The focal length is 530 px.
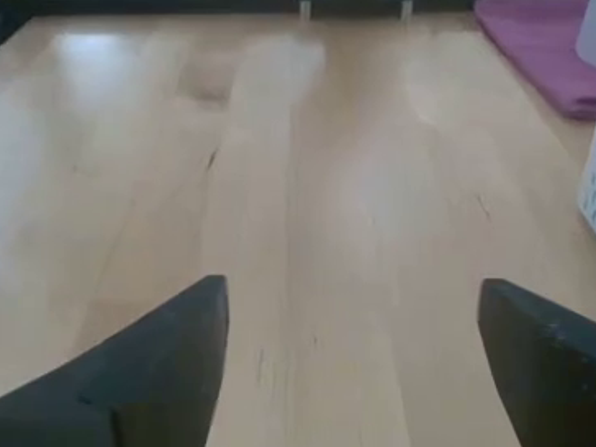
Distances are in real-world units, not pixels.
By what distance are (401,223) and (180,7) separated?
1.323 ft

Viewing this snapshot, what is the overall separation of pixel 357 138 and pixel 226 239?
0.132 metres

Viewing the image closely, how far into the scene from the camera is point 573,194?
1.047 ft

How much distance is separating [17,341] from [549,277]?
25.9cm

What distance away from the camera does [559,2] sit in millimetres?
536

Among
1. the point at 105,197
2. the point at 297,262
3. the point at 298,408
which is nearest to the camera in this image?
the point at 298,408

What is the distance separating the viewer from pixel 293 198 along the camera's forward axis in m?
0.319

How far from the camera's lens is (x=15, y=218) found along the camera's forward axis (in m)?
0.309

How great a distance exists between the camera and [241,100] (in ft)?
1.366

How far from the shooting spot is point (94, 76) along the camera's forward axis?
17.99 inches

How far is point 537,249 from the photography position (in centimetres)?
28.3

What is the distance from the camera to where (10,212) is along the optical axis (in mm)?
313

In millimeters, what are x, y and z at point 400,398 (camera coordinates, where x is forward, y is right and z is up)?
(220, 43, -73)

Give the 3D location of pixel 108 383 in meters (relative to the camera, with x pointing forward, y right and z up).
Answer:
(0.062, -0.022, -0.019)

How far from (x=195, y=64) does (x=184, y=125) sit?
107 millimetres

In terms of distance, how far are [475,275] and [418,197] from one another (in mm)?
68

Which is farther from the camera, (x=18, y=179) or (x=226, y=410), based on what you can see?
(x=18, y=179)

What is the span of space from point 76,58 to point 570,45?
453mm

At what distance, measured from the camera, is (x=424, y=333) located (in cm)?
24.4

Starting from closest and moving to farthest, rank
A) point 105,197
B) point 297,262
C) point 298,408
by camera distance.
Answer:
point 298,408 → point 297,262 → point 105,197

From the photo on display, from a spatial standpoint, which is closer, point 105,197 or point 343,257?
point 343,257

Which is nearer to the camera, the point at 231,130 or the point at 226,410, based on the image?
the point at 226,410

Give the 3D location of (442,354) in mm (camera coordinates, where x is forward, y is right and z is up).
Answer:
(236, 65, -58)
